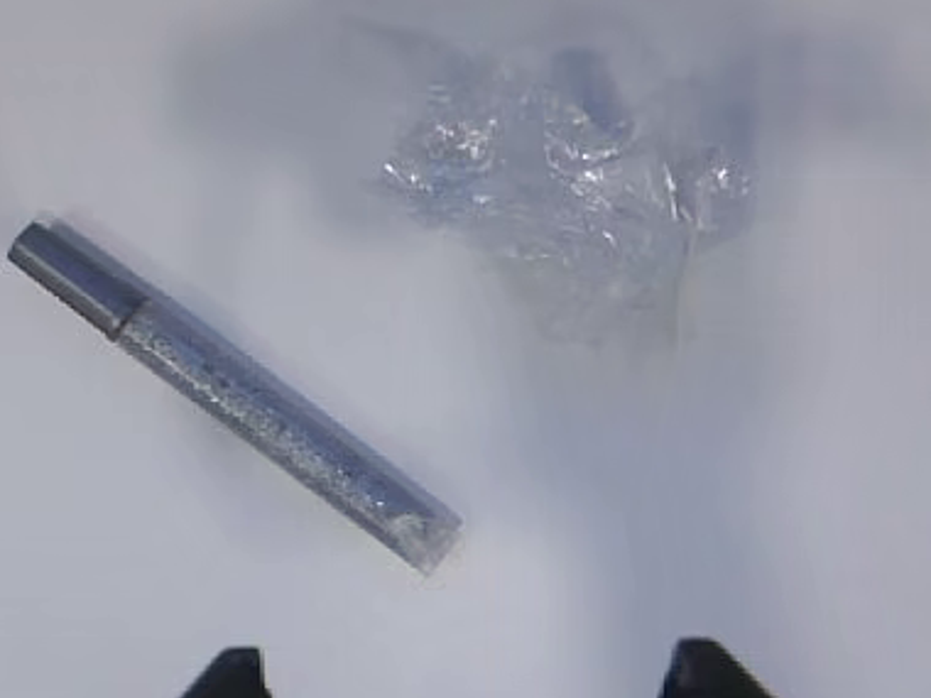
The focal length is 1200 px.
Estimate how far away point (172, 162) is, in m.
0.300
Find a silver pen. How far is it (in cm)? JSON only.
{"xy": [162, 336], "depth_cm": 29.6}
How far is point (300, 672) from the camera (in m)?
0.319
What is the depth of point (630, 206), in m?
0.299
